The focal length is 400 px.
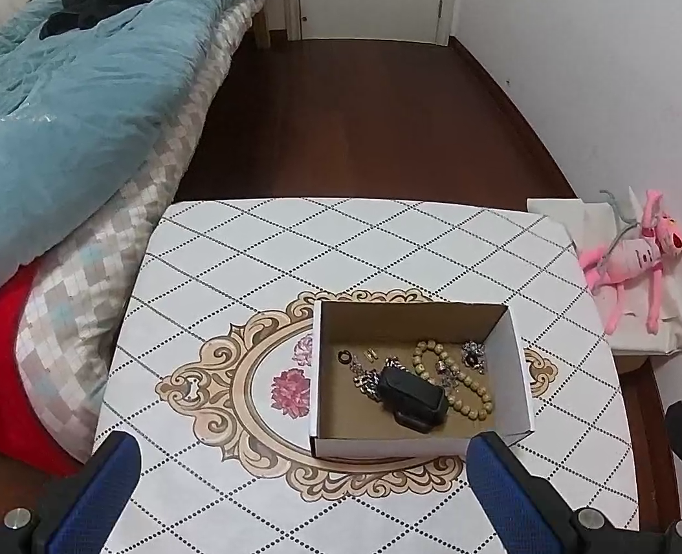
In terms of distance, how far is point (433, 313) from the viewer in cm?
34.4

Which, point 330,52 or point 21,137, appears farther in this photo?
point 330,52

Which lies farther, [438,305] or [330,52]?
[330,52]

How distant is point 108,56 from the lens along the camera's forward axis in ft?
1.610

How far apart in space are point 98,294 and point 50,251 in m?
0.090

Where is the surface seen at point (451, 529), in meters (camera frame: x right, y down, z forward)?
(0.101, 0.211, 0.281)

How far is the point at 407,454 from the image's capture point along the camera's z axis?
1.000ft

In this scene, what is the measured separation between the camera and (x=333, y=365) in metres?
0.368

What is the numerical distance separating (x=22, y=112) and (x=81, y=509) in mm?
569

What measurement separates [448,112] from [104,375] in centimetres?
155.9

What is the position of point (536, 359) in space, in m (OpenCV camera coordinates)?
(0.211, 0.082, 0.382)

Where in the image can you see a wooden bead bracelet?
(453, 377)

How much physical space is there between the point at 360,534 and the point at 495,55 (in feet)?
6.206

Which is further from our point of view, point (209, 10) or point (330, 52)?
point (330, 52)

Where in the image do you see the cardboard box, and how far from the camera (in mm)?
(327, 452), 299 mm

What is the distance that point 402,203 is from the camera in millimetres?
507

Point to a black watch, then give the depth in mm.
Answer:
[409,399], 305 mm

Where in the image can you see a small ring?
(343, 355)

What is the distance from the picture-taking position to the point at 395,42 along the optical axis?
2018 mm

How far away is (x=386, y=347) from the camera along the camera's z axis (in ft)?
1.249

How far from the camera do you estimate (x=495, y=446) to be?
3.75 inches
